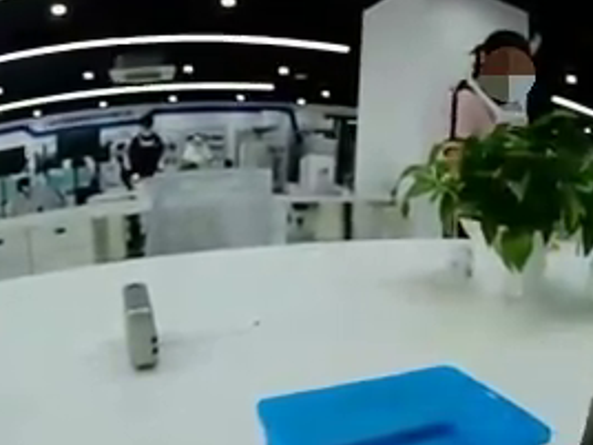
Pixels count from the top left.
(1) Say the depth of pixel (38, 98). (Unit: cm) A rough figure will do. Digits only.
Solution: 467
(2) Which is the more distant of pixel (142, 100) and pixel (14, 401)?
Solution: pixel (142, 100)
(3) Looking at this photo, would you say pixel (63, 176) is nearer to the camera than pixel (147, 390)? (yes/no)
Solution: No.
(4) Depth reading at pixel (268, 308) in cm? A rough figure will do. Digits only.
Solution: 68
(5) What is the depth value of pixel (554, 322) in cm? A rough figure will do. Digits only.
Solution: 63
